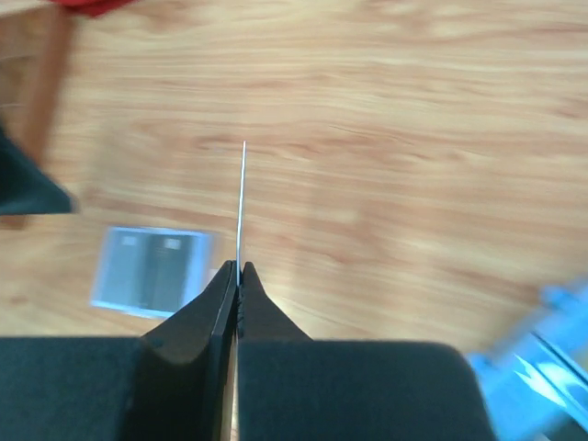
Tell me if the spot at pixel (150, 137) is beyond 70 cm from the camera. nope
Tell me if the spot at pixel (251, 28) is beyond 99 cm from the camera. nope
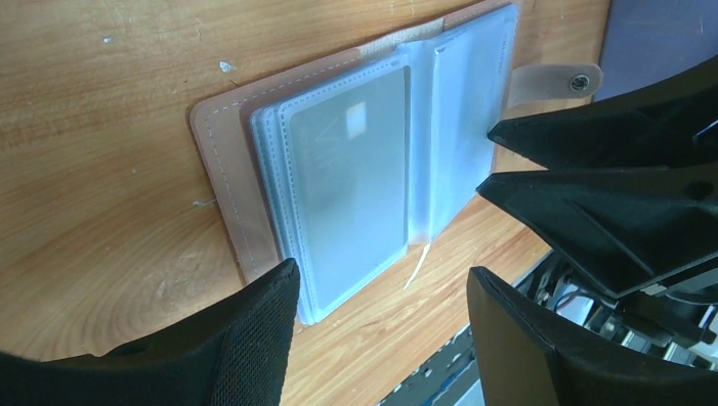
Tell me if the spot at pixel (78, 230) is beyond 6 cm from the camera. yep
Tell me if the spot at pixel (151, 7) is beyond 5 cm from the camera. yep
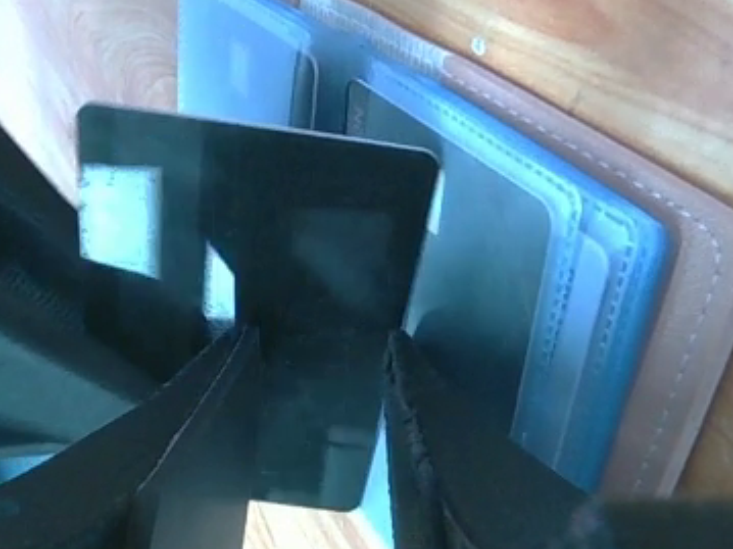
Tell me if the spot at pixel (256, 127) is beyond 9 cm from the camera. yep
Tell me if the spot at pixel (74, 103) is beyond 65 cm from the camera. nope
